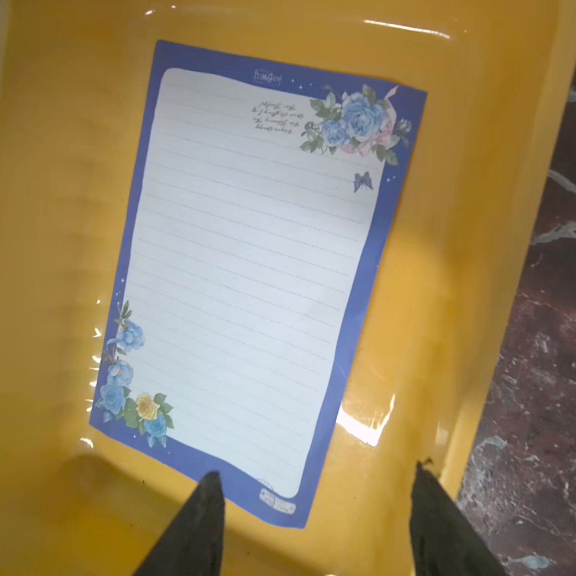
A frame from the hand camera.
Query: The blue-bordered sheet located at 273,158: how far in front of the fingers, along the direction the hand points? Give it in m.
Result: 0.155 m along the approach axis.
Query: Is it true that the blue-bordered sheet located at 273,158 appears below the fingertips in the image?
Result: No.
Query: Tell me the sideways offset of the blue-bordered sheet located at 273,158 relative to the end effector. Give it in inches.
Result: Looks like 1.0 in to the left.
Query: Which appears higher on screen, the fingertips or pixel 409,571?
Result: In the picture, the fingertips appear higher than pixel 409,571.
